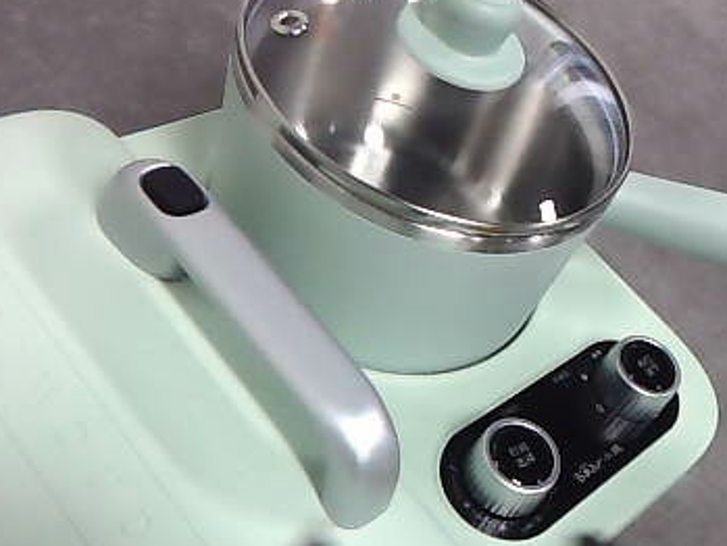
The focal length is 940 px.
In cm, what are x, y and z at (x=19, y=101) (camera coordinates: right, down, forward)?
(-17.1, -8.5, 50.3)

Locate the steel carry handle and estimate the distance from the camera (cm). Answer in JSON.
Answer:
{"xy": [273, 328], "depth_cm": 29.4}

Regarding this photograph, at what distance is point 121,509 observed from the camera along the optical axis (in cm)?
28.3

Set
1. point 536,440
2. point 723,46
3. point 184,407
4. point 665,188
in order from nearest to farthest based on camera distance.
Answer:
point 184,407 → point 536,440 → point 665,188 → point 723,46

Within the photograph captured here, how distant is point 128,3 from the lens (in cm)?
57.4

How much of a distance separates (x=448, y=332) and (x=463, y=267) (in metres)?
0.042

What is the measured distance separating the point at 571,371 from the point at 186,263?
0.601 feet

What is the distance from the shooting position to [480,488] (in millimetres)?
346

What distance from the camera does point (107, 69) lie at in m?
0.535

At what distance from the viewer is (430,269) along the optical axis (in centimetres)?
33.1

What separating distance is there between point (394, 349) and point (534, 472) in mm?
73

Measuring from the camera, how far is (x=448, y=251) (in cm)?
32.3

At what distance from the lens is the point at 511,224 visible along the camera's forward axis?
12.69 inches

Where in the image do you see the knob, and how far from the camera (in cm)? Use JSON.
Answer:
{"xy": [478, 9], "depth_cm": 33.0}

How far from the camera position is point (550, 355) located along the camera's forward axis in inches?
16.18

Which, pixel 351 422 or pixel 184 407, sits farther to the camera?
pixel 184 407

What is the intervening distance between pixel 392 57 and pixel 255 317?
116mm

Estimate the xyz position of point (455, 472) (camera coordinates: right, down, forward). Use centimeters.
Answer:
(3.5, 7.6, 35.4)

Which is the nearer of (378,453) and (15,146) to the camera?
(378,453)
